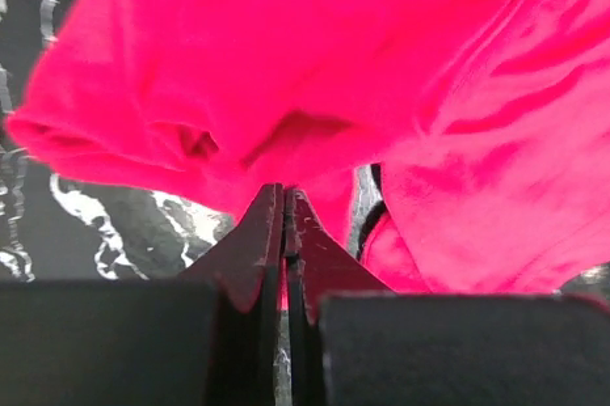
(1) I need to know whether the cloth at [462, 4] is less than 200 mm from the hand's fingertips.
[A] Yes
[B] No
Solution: A
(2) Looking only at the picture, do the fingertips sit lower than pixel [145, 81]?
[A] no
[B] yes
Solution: B
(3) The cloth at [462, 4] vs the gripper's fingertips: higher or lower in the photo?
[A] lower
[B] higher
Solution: B
